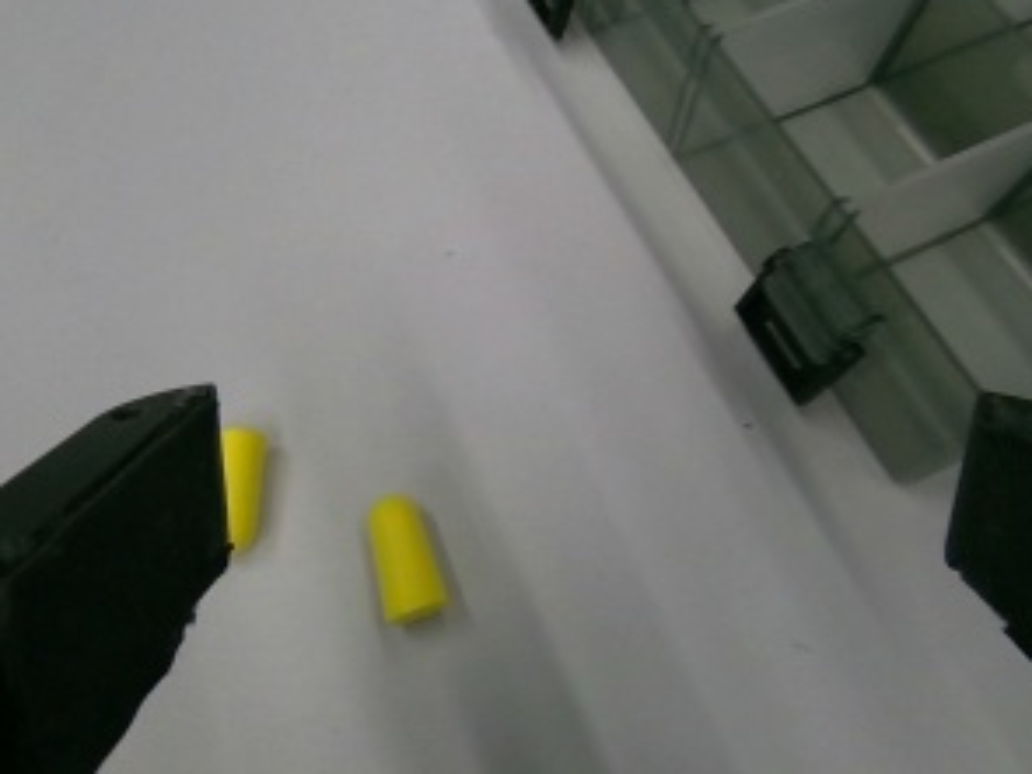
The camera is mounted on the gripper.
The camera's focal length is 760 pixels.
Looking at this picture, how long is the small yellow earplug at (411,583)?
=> 2.5 centimetres
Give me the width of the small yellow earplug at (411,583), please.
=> 1.1 centimetres
